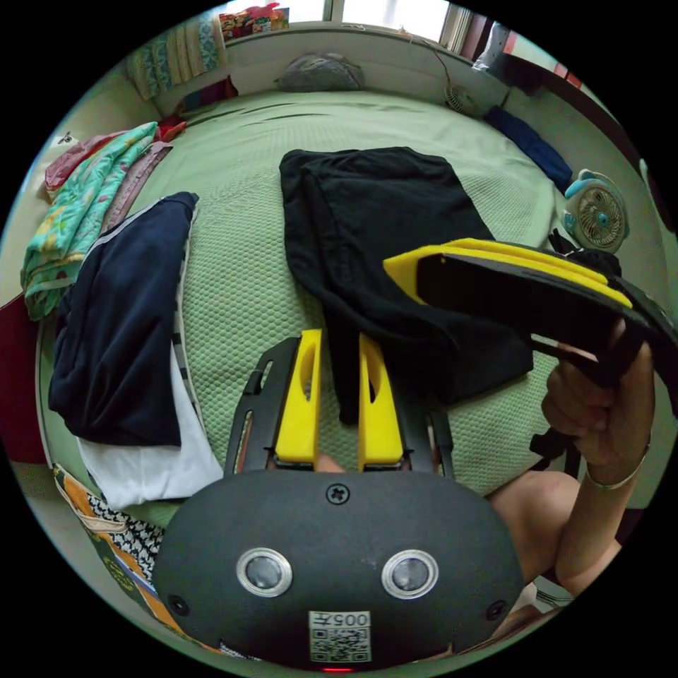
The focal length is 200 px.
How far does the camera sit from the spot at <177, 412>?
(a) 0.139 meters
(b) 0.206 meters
(a)
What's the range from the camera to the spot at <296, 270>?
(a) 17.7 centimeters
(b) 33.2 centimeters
(a)
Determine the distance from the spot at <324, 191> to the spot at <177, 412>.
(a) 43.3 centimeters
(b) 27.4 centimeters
(b)
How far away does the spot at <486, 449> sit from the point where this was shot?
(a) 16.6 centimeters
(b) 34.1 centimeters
(a)
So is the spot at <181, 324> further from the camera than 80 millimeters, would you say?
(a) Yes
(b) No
(a)
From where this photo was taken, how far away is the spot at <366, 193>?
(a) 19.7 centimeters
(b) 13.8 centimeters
(a)
